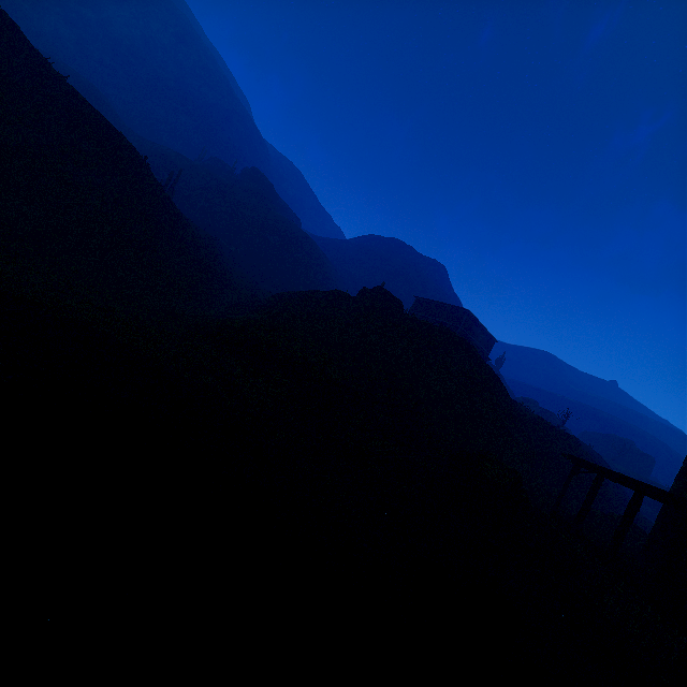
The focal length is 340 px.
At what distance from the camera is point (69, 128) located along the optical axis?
21.0 metres

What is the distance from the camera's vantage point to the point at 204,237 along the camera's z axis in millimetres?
39312

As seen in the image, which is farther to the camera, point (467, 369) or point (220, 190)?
point (220, 190)

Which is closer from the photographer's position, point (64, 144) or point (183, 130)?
point (64, 144)

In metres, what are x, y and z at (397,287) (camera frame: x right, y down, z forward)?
(12.20, -12.68, 77.31)

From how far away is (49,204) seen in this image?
18.9m

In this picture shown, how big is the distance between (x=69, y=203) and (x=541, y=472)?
34441 mm

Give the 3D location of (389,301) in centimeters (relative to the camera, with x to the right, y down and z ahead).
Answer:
(415, -386, 3123)

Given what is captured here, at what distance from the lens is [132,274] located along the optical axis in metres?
21.8

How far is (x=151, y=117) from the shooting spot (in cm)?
6994

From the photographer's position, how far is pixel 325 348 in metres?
21.0

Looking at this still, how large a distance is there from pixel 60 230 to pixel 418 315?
3674cm

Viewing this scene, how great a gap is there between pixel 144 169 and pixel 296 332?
1834 centimetres

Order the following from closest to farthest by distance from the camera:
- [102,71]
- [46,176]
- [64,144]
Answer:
1. [46,176]
2. [64,144]
3. [102,71]

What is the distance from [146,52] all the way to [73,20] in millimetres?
14373

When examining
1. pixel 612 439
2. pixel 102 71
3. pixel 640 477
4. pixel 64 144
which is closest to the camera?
pixel 64 144

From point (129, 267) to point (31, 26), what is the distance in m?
73.2

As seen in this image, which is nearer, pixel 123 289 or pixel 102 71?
pixel 123 289

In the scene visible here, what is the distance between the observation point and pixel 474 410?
871 inches

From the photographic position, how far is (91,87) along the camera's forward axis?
2153 inches

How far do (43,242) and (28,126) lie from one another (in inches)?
295

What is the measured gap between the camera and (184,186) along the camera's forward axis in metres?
53.0

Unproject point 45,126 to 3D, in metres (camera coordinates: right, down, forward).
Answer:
(-17.41, -12.71, 20.08)
